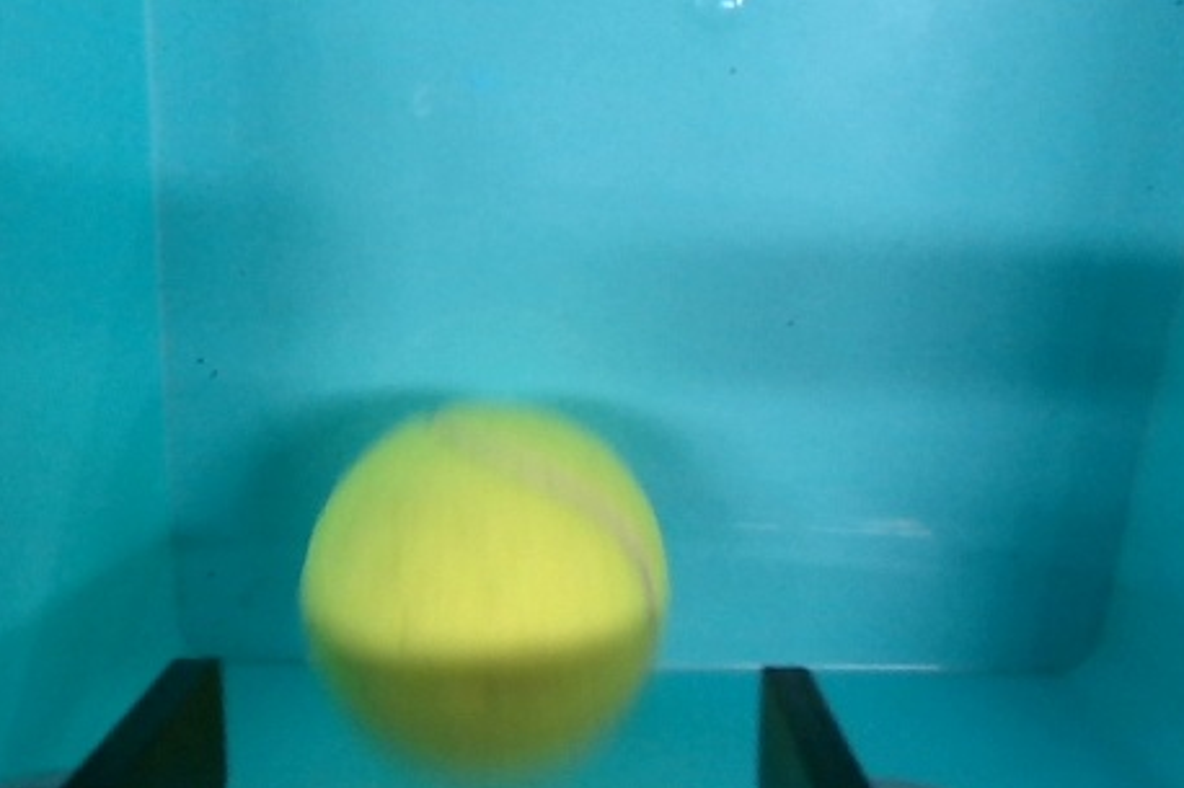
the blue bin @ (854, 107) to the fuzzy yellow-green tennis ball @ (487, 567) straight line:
4.6 in
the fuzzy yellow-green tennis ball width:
2.8 in
